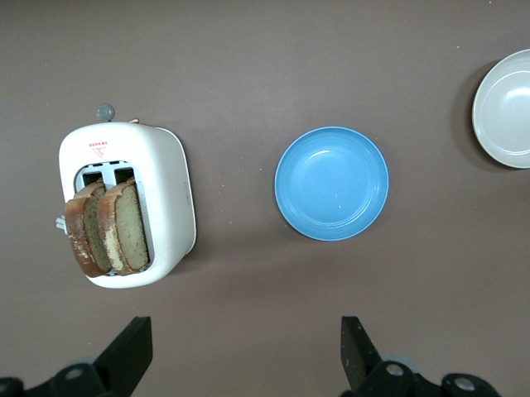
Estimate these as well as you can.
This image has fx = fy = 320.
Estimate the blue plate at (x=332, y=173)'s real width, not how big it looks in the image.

7.7 inches

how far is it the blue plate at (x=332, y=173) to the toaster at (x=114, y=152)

Somewhere around 13.7 inches.

